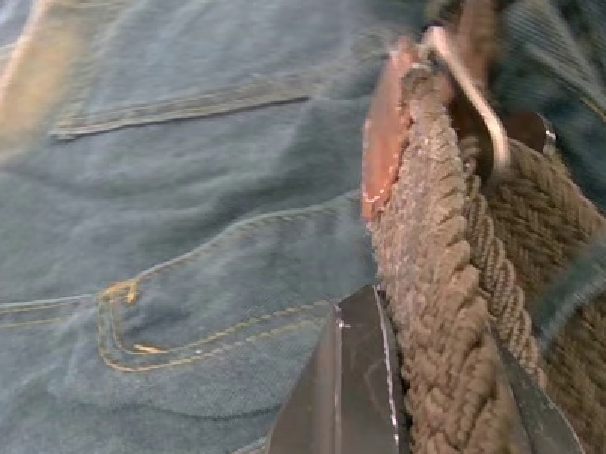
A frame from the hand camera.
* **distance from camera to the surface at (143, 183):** 236 mm.
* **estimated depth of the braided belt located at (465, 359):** 62 mm.
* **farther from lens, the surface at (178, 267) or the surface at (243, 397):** The surface at (178, 267).
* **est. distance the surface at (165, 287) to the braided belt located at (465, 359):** 151 mm.
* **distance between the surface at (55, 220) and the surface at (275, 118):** 103 mm.
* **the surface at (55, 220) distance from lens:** 250 mm.
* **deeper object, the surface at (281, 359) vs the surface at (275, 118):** The surface at (275, 118).
